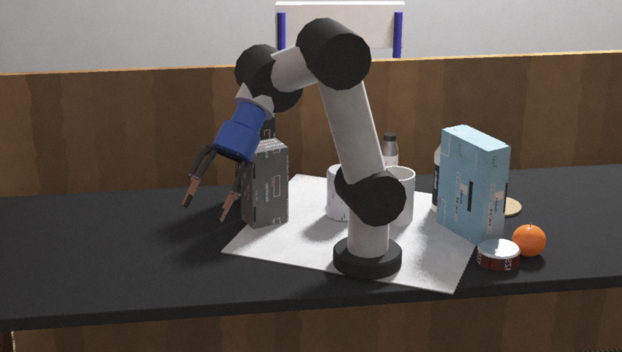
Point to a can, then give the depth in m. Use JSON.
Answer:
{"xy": [498, 255], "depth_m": 1.987}

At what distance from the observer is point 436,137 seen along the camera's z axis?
2590mm

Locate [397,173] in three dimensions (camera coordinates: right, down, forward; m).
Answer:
(0.189, -0.006, 2.214)

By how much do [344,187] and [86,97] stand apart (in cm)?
79.0

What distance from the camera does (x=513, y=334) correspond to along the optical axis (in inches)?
112.82

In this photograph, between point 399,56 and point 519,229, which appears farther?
point 399,56

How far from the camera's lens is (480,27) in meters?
5.195

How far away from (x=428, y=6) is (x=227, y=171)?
112.32 inches

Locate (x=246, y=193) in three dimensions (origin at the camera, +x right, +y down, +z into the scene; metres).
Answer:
(-0.139, 0.037, 2.159)

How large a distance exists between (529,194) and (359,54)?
0.757 metres

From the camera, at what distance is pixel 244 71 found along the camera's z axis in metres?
1.916

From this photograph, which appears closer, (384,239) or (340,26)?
(340,26)

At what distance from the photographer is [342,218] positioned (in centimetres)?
219.0

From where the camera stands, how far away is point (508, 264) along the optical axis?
1.990 meters

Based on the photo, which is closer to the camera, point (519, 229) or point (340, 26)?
point (340, 26)

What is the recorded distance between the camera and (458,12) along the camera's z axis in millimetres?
5159

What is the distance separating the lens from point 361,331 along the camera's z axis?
9.134 ft

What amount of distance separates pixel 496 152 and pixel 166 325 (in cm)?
110.4
